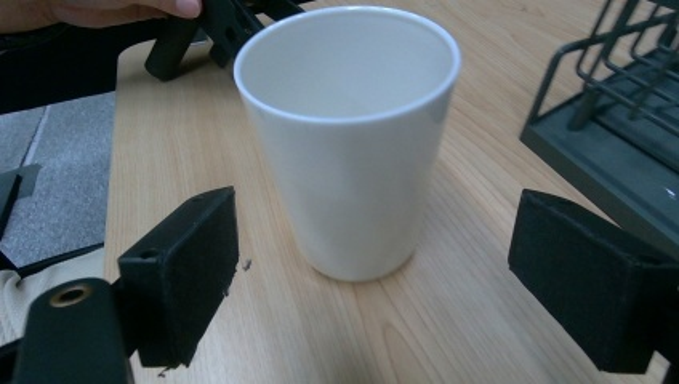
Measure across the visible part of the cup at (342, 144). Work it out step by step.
Actual span: about 6.5 cm
Opposite edges: (272, 171), (449, 103)
Span in pixels = sqrt((449 - 272)^2 + (171 - 103)^2) = 190 px
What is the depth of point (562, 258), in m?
0.077
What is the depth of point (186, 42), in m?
0.291
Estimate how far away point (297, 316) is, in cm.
16.1
